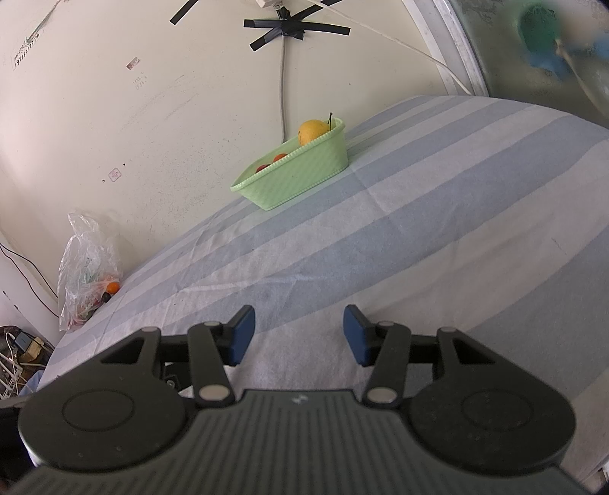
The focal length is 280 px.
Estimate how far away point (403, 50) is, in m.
0.456
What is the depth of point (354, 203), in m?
0.262
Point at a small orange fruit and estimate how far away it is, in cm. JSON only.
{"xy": [112, 287], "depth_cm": 56.5}
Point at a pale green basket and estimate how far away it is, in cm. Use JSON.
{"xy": [300, 178], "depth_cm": 34.6}
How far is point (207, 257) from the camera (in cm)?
37.0
